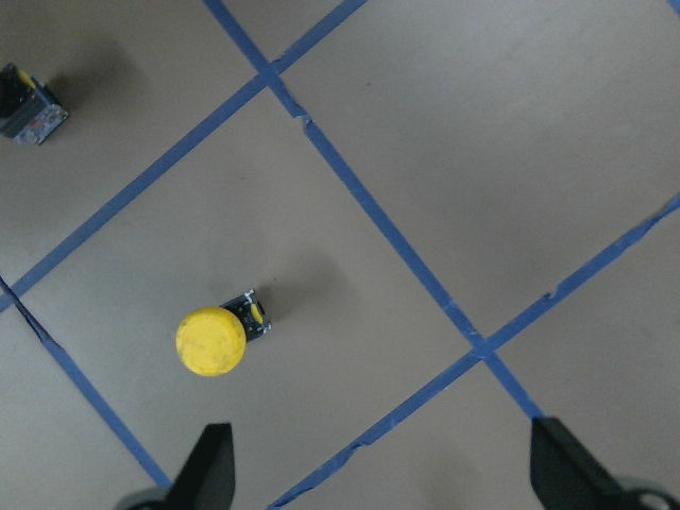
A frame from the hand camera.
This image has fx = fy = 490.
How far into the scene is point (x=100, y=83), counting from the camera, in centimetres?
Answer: approximately 34 cm
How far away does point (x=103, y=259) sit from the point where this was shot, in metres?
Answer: approximately 0.35 m
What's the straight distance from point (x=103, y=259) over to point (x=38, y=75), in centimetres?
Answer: approximately 14 cm
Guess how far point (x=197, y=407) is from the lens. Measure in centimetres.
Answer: approximately 35 cm
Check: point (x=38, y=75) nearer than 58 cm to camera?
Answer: yes
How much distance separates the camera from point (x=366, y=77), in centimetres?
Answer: approximately 33 cm
